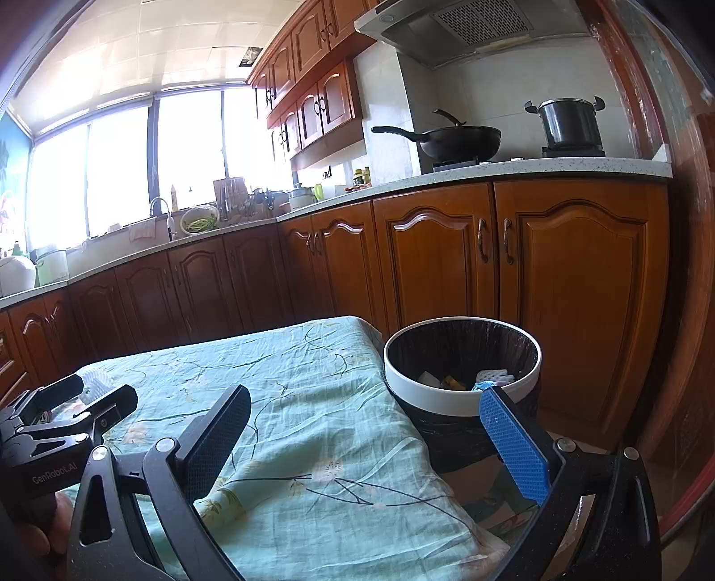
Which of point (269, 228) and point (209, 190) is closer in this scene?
point (269, 228)

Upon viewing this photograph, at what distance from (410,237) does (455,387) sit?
0.588 metres

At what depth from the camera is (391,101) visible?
1032 mm

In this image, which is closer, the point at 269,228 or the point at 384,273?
the point at 384,273

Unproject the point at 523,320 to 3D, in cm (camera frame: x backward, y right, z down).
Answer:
(-63.1, 41.7, 3.5)

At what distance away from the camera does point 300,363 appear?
1.343ft

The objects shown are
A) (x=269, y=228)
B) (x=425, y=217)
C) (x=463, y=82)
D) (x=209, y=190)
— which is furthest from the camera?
(x=209, y=190)

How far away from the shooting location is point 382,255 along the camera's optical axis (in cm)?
97.9

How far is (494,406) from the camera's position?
0.303ft

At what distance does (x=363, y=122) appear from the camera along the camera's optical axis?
121.8 centimetres

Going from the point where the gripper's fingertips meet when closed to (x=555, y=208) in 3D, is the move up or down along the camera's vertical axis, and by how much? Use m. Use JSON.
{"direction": "up", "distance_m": 0.256}

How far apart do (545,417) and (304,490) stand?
74.7cm

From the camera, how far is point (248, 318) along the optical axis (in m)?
1.618

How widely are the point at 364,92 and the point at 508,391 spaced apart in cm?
151.1

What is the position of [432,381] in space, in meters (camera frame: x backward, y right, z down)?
(-0.388, 0.102, 0.110)

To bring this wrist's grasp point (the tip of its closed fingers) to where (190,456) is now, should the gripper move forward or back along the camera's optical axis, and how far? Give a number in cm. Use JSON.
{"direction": "back", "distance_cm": 6.8}

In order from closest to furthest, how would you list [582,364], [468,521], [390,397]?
1. [468,521]
2. [390,397]
3. [582,364]

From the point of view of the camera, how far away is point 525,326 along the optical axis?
62.9cm

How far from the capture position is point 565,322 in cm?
53.5

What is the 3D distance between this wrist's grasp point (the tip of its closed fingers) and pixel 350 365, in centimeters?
25.0

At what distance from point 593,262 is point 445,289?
0.451 m

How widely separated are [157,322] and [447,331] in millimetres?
1566

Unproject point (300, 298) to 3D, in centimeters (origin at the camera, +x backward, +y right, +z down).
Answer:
(-166.6, -39.0, -5.2)

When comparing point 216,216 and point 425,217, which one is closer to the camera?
point 425,217

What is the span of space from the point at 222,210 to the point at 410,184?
5.045ft

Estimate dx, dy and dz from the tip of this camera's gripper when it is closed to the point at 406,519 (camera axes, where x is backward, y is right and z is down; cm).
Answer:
(-2.0, 2.9, 11.4)

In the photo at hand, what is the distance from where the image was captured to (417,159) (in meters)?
1.056
